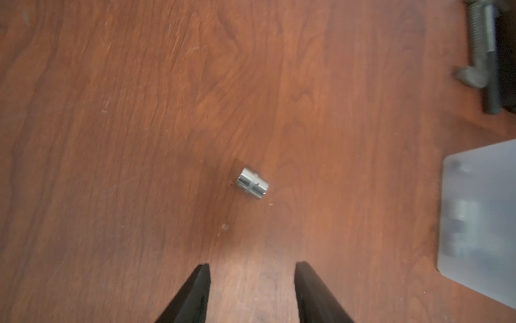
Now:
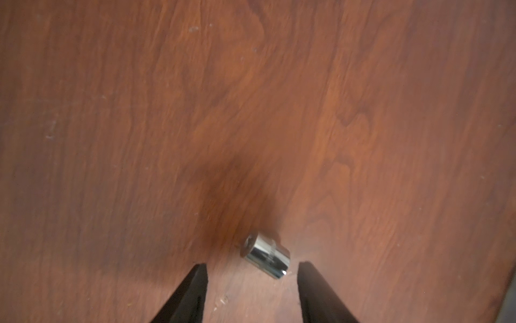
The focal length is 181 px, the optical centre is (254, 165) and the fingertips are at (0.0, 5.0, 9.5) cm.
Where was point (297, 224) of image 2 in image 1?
[273, 167]
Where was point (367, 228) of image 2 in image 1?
[323, 170]
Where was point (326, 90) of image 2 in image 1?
[280, 81]
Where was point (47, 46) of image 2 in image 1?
[107, 59]
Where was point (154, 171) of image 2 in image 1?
[171, 132]
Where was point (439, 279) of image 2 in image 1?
[385, 209]
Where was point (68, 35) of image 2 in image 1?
[120, 53]
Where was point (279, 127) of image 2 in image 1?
[252, 103]
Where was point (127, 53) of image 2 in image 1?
[155, 62]
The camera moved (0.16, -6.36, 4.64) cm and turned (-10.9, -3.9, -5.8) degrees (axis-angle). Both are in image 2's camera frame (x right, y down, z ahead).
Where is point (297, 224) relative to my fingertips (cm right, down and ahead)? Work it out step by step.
Match in image 1: (273, 167)
Lens distortion: small
Corrected for the turn = (273, 167) rotated by (10.9, 3.9, 5.8) degrees = (287, 135)
Disparity in y = 135 − 224 = -89 px
Pixels from centre = 135 − 165 = -30 px
Depth = (focal length × move down − pixels from centre × move ahead) / disparity = (181 × (-6.36) − (-30) × 4.64) / (-89) = (-1151.16 − (-139.2)) / (-89) = -1011.96 / (-89) = 11.4 cm
Right of the camera ≈ 2.7 cm
Down from the camera ≈ 3.5 cm
Offset = (right, down, depth) − fingertips = (2.7, 3.5, 11.4) − (0.0, 5.0, 9.5) = (2.7, -1.5, 1.9) cm
Between the fingers? no
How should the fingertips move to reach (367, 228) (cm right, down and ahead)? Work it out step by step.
Match in image 1: (323, 170)
Lens distortion: small
Corrected for the turn = (323, 170) rotated by (10.9, 3.9, 5.8) degrees = (339, 143)
Disparity in y = 143 − 228 = -85 px
Pixels from centre = 143 − 165 = -22 px
Depth = (focal length × move down − pixels from centre × move ahead) / disparity = (181 × (-6.36) − (-22) × 4.64) / (-85) = (-1151.16 − (-102.08)) / (-85) = -1049.08 / (-85) = 12.3 cm
Right of the camera ≈ 7.7 cm
Down from the camera ≈ 4.1 cm
Offset = (right, down, depth) − fingertips = (7.7, 4.1, 12.3) − (0.0, 5.0, 9.5) = (7.7, -0.9, 2.8) cm
Between the fingers? no
